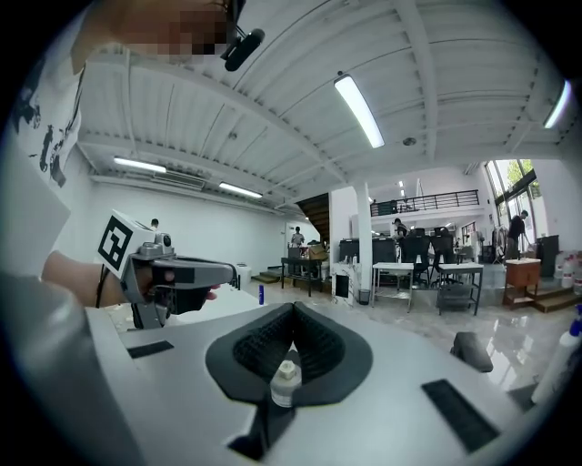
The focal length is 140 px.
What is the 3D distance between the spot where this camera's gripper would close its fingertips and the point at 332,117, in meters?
2.508

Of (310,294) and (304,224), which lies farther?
(304,224)

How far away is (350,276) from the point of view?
8.314 feet

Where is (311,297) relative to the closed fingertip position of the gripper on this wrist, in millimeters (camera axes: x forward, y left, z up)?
(3097, -449, -1504)

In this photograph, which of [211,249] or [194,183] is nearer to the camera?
[194,183]

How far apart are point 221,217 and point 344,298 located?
4.558 metres

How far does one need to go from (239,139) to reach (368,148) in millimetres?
2501

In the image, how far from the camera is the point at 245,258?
509.7cm

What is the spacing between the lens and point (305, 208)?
497.3 centimetres

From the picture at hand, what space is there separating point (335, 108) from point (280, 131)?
88.7 centimetres

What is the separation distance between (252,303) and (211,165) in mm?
3077

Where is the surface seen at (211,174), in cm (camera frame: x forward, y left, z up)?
(324.9, 222.6, 161.8)

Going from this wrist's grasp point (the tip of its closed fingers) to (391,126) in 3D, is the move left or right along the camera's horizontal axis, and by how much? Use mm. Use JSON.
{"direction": "right", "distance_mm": 1617}

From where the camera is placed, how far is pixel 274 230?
6036mm

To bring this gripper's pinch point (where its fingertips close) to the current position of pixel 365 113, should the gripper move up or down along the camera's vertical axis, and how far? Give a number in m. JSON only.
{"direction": "up", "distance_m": 1.497}

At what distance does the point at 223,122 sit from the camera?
5.673 feet

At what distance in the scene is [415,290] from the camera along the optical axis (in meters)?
2.279

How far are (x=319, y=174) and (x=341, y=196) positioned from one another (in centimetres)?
113.3

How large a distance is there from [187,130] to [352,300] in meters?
4.456

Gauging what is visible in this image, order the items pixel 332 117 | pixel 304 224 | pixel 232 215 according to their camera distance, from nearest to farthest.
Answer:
pixel 332 117
pixel 232 215
pixel 304 224

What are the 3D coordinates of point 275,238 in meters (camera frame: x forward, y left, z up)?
(6.053, 0.815, -0.223)

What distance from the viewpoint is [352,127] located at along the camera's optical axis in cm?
185.1

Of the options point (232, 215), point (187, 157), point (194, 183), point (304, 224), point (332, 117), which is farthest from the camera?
point (304, 224)

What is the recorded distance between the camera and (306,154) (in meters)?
2.663

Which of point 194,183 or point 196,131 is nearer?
point 196,131

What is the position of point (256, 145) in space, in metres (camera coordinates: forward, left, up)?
(2.374, 0.714, 1.733)

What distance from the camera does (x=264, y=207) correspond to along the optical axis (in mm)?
5404
